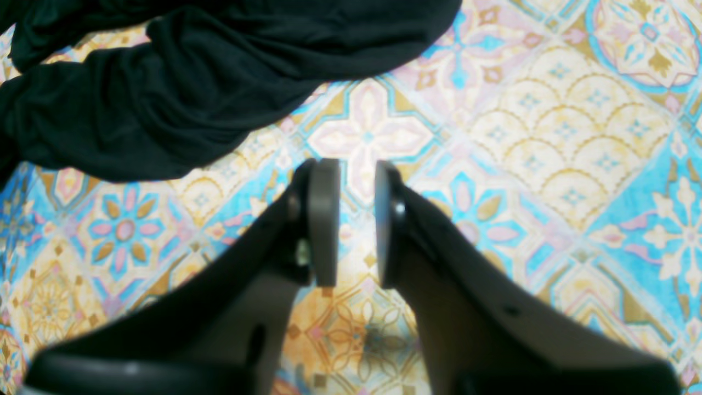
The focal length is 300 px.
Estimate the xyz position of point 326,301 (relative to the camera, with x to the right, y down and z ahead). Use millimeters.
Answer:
(-15, 65, 187)

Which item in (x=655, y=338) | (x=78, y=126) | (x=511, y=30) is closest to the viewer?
(x=655, y=338)

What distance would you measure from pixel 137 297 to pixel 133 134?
12.0 centimetres

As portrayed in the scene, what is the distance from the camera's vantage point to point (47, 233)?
0.786 ft

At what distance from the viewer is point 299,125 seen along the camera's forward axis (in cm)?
21.2

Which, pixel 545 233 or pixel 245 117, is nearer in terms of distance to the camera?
pixel 545 233

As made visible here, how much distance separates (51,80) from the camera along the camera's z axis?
0.822 feet

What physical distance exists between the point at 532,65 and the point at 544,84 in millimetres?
14

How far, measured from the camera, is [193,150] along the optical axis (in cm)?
21.6

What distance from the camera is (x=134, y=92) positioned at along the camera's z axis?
0.22 metres

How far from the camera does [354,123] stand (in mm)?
205

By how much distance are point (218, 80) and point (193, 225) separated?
0.11 metres

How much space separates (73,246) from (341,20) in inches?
10.52

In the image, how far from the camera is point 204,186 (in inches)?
8.74

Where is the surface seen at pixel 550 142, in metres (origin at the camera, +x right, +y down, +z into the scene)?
(0.121, -0.033, 0.180)

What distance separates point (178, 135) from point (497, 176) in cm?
21.6

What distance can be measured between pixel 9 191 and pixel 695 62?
1.673ft

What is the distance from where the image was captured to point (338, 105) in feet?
0.69

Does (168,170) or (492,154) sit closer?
(492,154)

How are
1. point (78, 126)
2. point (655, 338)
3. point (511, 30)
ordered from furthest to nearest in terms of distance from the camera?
point (78, 126) > point (511, 30) > point (655, 338)

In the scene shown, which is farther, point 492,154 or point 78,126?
point 78,126

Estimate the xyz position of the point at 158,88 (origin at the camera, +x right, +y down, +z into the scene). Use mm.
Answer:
(-140, -80, 218)

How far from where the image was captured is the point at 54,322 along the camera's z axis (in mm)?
224
